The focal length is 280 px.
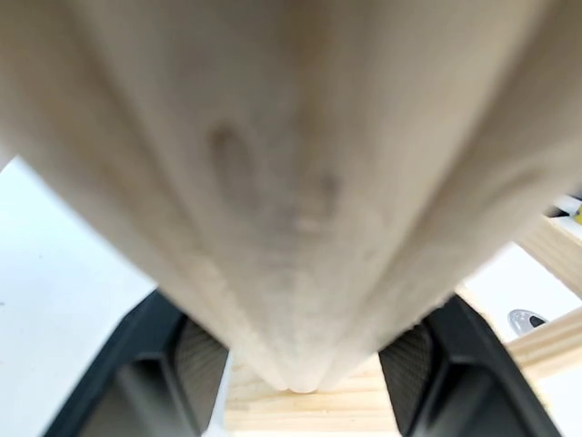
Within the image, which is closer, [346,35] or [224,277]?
[346,35]

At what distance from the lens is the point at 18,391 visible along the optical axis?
17.4 cm

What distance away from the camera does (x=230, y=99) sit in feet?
0.122

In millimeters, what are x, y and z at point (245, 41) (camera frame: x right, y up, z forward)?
(-6, 24, 35)

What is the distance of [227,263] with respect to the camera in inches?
2.11

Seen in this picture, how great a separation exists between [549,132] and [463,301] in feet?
0.127

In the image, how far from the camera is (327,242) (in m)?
0.049

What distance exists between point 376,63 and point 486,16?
1.4 cm

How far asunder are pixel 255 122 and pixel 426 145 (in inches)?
0.96

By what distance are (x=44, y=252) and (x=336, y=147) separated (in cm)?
33.8

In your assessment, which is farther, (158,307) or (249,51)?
(158,307)

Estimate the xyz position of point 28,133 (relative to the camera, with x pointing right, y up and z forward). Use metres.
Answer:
(-0.042, 0.015, 0.042)

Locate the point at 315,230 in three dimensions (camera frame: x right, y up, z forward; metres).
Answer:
(0.003, 0.000, 0.048)

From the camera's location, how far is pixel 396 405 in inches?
2.84

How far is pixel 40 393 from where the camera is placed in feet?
0.578

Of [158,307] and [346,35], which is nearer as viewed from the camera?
[346,35]

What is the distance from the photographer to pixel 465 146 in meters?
0.040

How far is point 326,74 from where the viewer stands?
3.6 centimetres

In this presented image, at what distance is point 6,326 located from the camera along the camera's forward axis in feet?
0.672

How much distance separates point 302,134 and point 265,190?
0.010 metres

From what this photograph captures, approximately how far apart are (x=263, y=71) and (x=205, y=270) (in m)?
0.037
